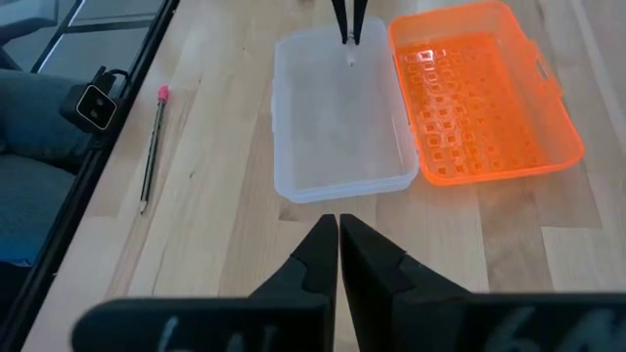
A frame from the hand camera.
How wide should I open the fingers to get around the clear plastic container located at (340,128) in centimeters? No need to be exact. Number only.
15
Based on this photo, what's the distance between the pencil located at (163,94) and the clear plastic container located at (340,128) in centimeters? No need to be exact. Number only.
25
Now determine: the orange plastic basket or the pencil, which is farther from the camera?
pencil
